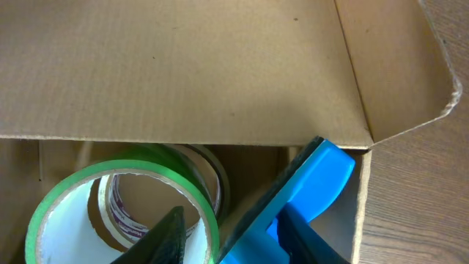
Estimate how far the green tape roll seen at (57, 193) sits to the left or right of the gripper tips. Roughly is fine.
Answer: 80 mm left
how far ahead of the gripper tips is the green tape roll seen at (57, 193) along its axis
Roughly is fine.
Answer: 14 mm
